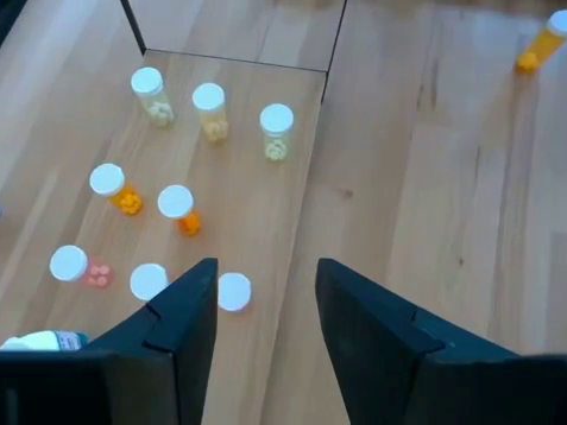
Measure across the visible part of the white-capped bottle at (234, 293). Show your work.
Actual size ≈ 2.7 cm
Edges: (234, 273), (234, 311)
Apparent size = 311 - 273 = 38 px
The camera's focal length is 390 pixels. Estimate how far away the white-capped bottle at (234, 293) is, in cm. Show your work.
Depth = focal length · actual size / apparent size = 390 · 2.7 / 38 = 27.7 cm
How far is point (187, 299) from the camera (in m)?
0.079
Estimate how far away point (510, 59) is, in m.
0.433
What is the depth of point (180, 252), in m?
0.346
